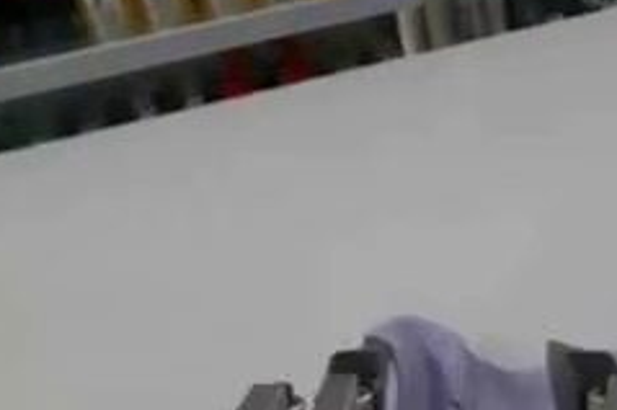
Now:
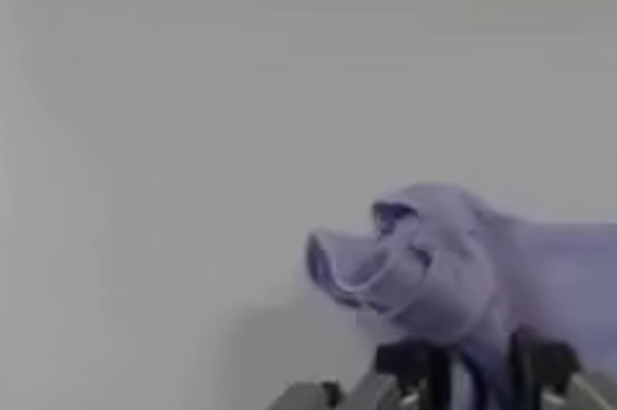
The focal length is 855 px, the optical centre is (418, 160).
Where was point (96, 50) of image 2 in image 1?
out of view
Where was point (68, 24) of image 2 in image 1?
out of view
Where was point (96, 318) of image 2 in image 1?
out of view
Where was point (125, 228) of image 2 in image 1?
out of view
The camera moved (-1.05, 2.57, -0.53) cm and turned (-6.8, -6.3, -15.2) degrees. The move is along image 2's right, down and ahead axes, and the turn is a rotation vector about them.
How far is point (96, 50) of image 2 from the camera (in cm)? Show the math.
Same point in image 1: out of view, so can't triangulate
Estimated depth ≈ 41.3 cm
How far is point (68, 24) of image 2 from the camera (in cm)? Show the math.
Same point in image 1: out of view, so can't triangulate
Estimated depth ≈ 43.5 cm
